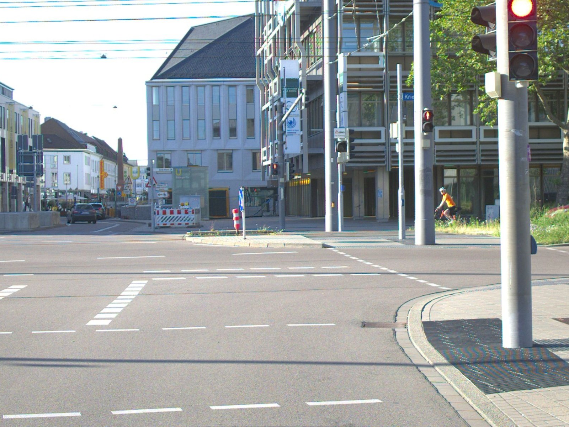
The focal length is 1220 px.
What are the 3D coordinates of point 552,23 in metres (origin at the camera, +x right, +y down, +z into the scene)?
(12.64, -8.91, 57.54)

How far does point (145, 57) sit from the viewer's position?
37.1 m

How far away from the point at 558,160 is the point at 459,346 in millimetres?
56842

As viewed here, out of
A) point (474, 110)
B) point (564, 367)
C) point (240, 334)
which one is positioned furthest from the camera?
point (474, 110)

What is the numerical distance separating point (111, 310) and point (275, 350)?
166 inches

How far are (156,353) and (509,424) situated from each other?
423cm

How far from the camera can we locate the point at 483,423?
8.06 m

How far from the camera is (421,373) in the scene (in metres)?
10.2

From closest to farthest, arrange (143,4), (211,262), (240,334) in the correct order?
(240,334), (211,262), (143,4)

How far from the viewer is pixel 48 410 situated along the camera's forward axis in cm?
846

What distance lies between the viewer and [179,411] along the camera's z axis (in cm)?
845

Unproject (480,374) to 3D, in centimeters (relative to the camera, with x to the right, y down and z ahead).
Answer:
(162, 132, 1008)

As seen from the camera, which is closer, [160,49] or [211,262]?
[211,262]

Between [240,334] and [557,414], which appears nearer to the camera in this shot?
[557,414]

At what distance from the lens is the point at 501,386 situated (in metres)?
9.30

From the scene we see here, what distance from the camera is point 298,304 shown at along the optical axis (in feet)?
52.4

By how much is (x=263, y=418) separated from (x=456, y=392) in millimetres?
1713

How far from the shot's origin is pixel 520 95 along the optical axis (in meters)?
68.0

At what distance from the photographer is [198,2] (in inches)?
1347

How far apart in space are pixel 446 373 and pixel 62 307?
22.9 feet

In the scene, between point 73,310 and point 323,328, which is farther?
point 73,310

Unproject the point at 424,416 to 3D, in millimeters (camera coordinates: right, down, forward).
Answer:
(944, 1365, 8257)

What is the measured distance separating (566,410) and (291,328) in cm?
532
